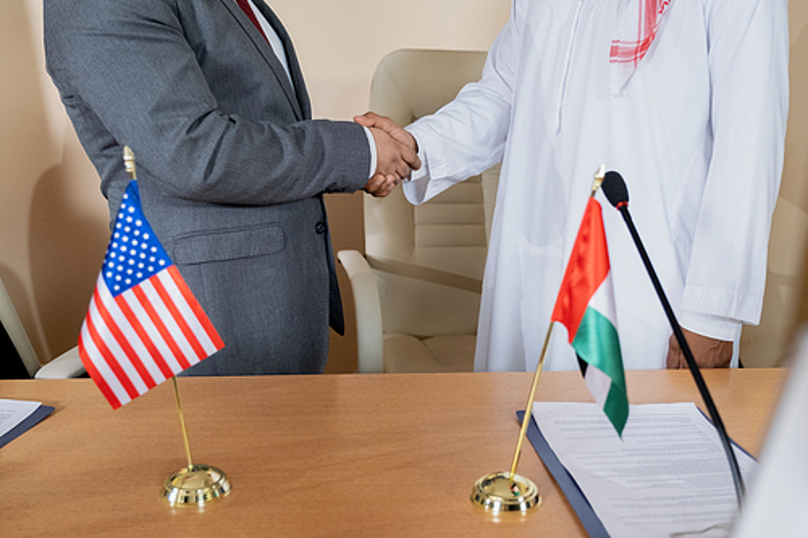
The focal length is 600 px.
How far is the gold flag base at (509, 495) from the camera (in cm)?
64.7
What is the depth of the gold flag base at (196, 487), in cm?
65.3
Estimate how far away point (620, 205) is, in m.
0.57
